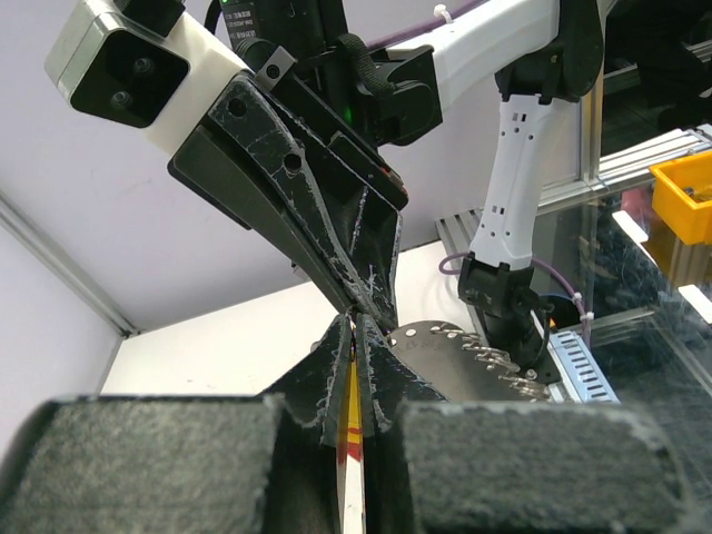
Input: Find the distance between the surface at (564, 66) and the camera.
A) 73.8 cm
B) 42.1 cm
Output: B)
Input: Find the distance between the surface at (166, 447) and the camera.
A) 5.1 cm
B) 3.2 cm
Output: B)
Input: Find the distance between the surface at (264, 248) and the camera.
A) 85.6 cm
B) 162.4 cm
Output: A)
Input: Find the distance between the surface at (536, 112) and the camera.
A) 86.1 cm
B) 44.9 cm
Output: B)
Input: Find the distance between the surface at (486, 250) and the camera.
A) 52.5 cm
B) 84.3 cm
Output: A)
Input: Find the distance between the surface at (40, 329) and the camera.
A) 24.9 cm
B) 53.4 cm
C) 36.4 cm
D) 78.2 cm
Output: D)
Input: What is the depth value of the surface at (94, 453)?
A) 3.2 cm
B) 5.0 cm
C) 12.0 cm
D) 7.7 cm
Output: A)
